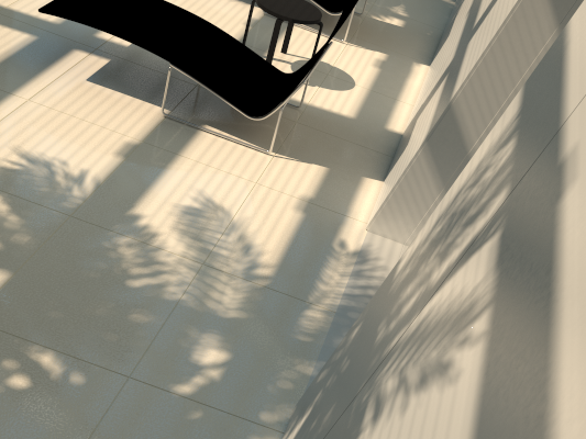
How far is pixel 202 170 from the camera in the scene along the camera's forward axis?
657 cm

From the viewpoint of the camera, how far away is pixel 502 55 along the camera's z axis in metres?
5.71

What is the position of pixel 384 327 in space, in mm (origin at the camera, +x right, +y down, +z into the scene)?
(347, 411, 3616)

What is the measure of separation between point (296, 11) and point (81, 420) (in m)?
4.70

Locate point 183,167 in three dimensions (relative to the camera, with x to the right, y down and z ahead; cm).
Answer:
(-73, -34, 654)

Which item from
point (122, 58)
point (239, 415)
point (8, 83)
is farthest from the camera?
point (122, 58)

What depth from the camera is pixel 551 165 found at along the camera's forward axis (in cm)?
260

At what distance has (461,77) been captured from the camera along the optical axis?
20.1ft

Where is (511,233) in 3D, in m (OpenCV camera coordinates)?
(0.59, 0.04, 2.58)

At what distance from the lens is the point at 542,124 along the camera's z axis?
301cm

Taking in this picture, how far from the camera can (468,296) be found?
103 inches

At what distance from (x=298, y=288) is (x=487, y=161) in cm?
232

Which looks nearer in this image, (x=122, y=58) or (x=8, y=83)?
(x=8, y=83)

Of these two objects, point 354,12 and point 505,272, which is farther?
point 354,12

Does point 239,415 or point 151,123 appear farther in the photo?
point 151,123

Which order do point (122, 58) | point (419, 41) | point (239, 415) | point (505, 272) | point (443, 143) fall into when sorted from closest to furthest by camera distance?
point (505, 272) → point (239, 415) → point (443, 143) → point (122, 58) → point (419, 41)

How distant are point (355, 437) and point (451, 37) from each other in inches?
253

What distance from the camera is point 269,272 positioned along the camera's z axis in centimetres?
574

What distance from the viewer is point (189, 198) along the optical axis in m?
6.23

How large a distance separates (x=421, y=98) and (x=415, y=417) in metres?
6.00

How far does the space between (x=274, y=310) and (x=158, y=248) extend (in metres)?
0.79

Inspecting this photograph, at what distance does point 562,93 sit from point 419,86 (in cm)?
599

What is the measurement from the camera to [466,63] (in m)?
6.29
